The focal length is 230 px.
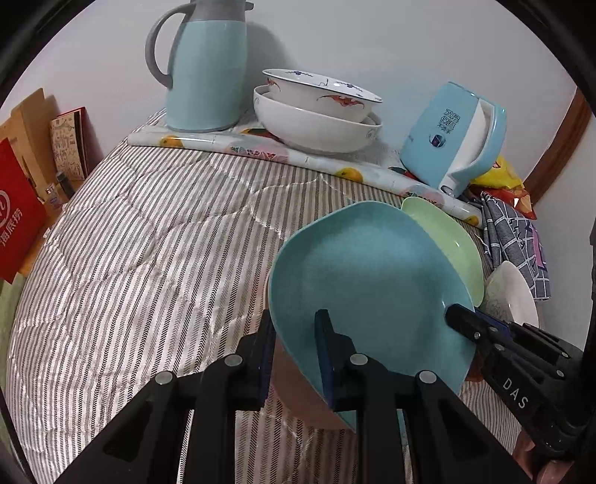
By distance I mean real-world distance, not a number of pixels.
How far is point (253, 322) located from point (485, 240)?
0.395 m

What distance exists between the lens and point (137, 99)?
323 millimetres

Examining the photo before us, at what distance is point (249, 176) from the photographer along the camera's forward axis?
10.10 inches

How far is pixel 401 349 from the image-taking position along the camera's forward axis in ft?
0.452

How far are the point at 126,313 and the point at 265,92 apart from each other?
1.072ft

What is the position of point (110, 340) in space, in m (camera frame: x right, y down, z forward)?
(-0.147, 0.065, 0.131)

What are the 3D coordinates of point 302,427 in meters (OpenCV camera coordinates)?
(0.006, 0.121, 0.132)

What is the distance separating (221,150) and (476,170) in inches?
14.19

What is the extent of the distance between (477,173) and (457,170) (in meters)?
0.037

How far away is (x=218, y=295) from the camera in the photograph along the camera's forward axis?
0.174 meters

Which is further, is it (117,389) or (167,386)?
(117,389)

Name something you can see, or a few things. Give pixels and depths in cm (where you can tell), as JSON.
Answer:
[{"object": "striped bedcover", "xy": [149, 242], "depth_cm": 18.5}, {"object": "pink plate", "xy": [306, 402]}, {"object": "blue plate", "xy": [369, 283], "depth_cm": 16.2}, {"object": "blue jug", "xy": [205, 67]}]

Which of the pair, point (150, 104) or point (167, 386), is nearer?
point (167, 386)

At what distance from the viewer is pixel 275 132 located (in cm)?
26.3

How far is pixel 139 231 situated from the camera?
188mm

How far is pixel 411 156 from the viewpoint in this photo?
0.337m

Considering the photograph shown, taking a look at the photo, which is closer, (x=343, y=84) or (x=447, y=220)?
(x=447, y=220)

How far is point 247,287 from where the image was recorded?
7.23 inches
